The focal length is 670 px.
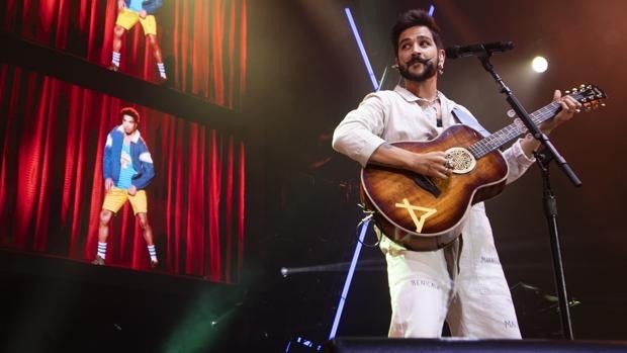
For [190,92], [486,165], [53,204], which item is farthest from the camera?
[190,92]

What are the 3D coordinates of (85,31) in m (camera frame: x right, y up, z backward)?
(-2.25, 1.43, -6.66)

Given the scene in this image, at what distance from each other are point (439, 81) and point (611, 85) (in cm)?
181

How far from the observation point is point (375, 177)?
2.55 m

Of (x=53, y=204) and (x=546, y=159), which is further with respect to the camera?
(x=53, y=204)

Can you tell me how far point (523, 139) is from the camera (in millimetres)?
2930

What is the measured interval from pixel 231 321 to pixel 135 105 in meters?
2.43

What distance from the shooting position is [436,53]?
2.98 m

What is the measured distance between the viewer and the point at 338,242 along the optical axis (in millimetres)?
7527

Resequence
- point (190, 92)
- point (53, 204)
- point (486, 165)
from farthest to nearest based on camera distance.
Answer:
1. point (190, 92)
2. point (53, 204)
3. point (486, 165)

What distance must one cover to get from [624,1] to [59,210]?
5.73 meters

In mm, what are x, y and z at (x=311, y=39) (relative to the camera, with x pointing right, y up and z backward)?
(-18, 1616, -7980)

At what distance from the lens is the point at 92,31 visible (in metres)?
6.71

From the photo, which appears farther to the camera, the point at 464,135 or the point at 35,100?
the point at 35,100

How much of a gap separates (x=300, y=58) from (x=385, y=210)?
5.85m

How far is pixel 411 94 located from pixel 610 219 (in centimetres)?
563

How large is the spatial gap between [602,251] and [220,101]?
4685 millimetres

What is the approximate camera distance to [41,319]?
6176 mm

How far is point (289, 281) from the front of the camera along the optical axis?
7.09m

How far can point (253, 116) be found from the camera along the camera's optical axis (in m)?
7.74

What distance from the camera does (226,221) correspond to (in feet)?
23.8

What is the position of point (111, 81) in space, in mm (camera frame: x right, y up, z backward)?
(-2018, 951, -6742)

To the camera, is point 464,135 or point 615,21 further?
point 615,21
